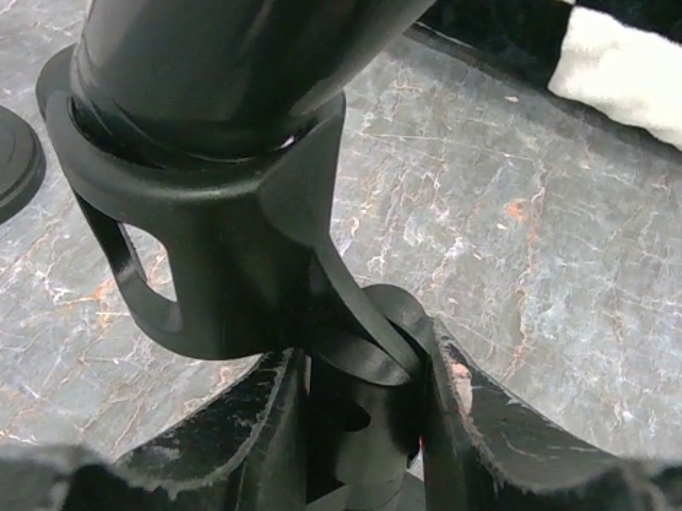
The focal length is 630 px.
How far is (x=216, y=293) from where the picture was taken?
107mm

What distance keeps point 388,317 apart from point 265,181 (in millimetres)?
51

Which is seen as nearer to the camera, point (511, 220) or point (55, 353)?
point (55, 353)

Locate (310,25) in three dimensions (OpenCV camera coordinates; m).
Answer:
(-0.003, -0.027, 0.073)

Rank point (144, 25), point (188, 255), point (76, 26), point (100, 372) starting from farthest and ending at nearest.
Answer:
point (76, 26) > point (100, 372) > point (188, 255) > point (144, 25)

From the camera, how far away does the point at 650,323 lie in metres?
0.361

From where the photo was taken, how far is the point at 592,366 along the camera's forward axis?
13.32 inches

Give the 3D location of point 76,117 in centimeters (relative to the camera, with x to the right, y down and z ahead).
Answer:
(-4.0, -2.1, 9.6)

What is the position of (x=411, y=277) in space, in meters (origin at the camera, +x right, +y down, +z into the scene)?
(0.042, 0.013, 0.365)

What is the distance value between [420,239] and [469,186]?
6.4 cm

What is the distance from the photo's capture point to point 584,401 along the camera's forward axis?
1.062 feet

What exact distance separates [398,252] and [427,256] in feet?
0.058

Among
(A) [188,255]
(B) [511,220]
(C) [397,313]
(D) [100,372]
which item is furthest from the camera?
(B) [511,220]

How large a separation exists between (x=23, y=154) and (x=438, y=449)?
0.356 metres

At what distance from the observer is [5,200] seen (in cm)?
35.7

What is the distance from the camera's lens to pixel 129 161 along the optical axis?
9.3cm

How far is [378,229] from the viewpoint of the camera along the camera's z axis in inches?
15.22

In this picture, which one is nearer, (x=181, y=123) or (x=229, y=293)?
(x=181, y=123)

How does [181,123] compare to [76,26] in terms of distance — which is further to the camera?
[76,26]

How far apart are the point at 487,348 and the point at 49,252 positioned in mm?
245

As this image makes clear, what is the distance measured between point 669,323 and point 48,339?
1.130 ft

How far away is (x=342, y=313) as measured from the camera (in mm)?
118

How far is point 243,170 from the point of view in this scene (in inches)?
3.54
